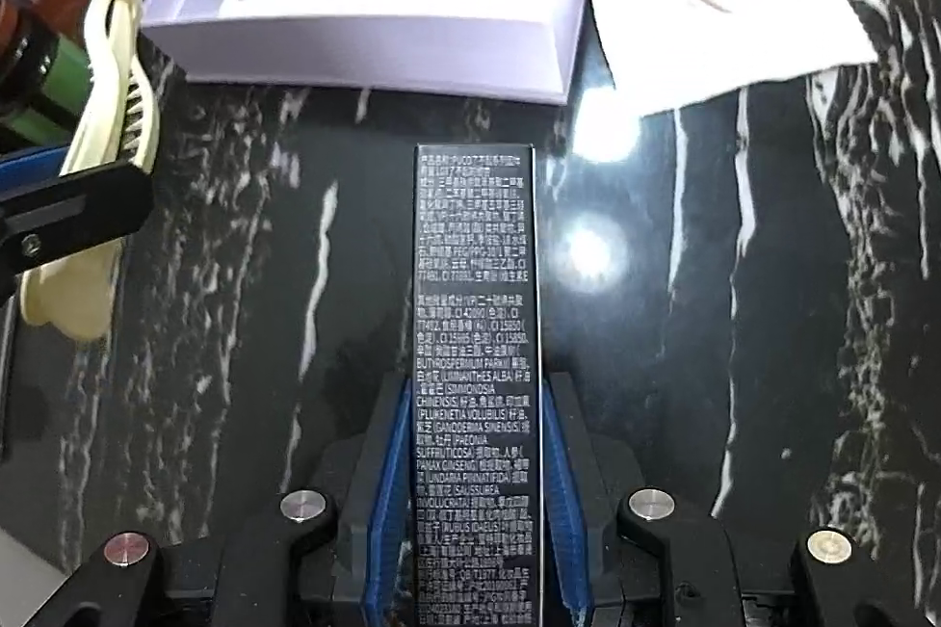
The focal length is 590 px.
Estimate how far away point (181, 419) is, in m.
0.252
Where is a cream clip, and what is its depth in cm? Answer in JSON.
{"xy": [108, 78], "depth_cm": 12.5}
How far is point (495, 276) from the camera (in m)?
0.113
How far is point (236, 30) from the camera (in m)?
0.250
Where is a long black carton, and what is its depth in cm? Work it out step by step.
Pixel: (476, 396)
Edge pixels: (412, 421), (538, 421)
Size in the image = 538 - 412 = 126 px
Actual size ≈ 2.3 cm
Distance from the camera = focal length · actual size / size in the image = 590 · 2.3 / 126 = 10.8 cm
